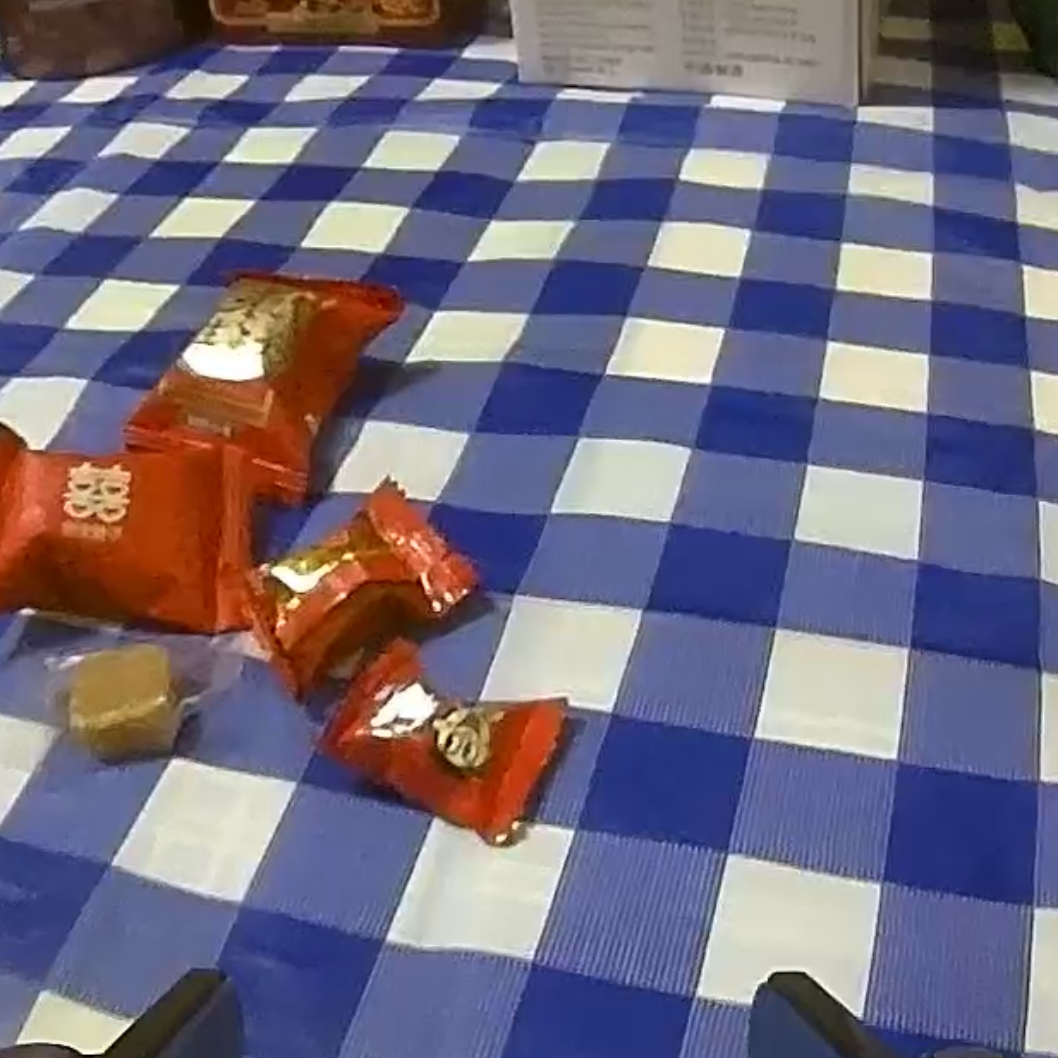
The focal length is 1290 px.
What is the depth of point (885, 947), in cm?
20.5
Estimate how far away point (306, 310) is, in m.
0.306
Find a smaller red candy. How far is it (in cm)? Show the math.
Position in the image: (462, 760)
Opposite edges: (347, 692), (541, 777)
Span in the image = sqrt((541 - 347)^2 + (777 - 692)^2) = 212 px
Physical span ≈ 3.9 cm
Distance = focal length * physical span / span in the image = 1290 * 3.9 / 212 = 23.7 cm
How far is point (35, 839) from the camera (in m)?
0.236
